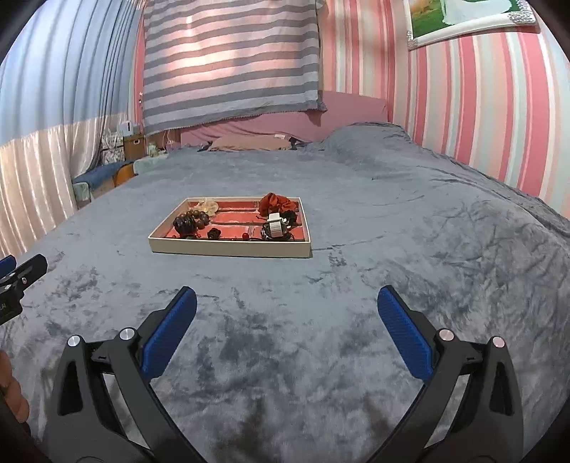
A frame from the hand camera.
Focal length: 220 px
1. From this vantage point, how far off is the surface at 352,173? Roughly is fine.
about 1009 millimetres
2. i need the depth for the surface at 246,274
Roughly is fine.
about 363 millimetres
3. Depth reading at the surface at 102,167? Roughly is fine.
about 1432 millimetres
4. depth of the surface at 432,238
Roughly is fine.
about 428 millimetres
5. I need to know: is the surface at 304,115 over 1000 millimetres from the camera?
yes
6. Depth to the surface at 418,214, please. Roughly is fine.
about 525 millimetres
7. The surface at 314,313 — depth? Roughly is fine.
about 295 millimetres
